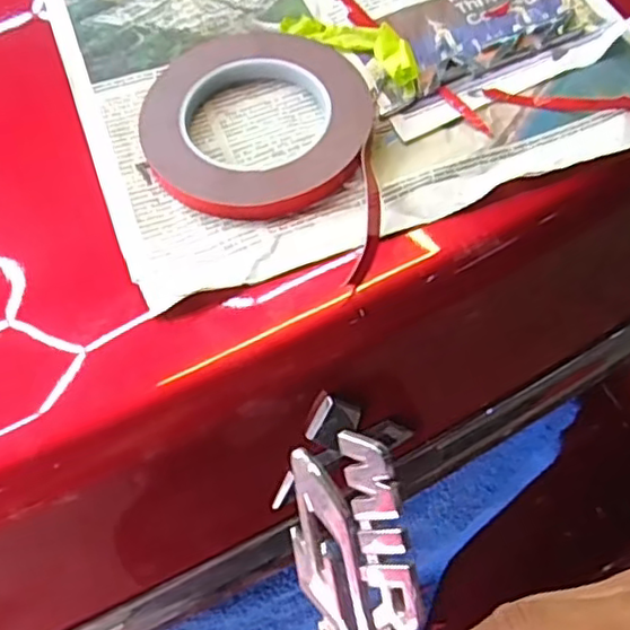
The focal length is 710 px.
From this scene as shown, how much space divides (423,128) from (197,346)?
0.17 metres

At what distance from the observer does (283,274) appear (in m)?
0.34

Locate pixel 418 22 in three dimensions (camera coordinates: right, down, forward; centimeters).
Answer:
(6.3, -17.9, 43.4)

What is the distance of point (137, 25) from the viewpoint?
17.13 inches

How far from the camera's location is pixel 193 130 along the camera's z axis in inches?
15.64

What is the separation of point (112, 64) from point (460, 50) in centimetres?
20.6

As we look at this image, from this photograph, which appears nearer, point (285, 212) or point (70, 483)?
point (70, 483)

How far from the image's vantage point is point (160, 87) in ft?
1.31

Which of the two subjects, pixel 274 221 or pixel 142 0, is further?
pixel 142 0

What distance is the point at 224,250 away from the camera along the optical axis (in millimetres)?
354

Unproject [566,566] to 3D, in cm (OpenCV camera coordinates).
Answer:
(25.9, 25.9, 73.8)

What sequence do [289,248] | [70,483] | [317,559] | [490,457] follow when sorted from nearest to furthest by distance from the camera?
[317,559] → [70,483] → [289,248] → [490,457]

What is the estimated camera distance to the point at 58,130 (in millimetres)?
397

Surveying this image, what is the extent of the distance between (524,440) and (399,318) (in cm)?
29.5

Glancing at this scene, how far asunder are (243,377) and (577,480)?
21.43 inches

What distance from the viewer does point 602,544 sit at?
0.73 meters

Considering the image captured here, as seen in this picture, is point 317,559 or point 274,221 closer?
point 317,559

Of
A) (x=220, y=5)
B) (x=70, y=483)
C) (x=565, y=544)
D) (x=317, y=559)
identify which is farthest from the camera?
(x=565, y=544)

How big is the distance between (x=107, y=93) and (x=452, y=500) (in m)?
0.42

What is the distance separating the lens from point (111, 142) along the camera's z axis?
395 mm

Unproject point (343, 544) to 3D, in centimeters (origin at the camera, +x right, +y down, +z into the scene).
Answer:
(0.9, 7.4, 23.0)

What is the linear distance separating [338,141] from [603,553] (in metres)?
0.57

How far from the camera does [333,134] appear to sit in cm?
37.5
